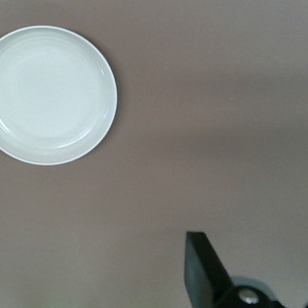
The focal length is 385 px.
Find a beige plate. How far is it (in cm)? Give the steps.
Pixel: (44, 95)
Opposite edges: (44, 26), (44, 164)
Span in the image = 164 - 26 = 138 px
True span ≈ 19.9 cm
Depth = focal length · true span / span in the image = 385 · 19.9 / 138 = 55.5 cm
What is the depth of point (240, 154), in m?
0.58
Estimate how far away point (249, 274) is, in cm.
63.0
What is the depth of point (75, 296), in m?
0.64
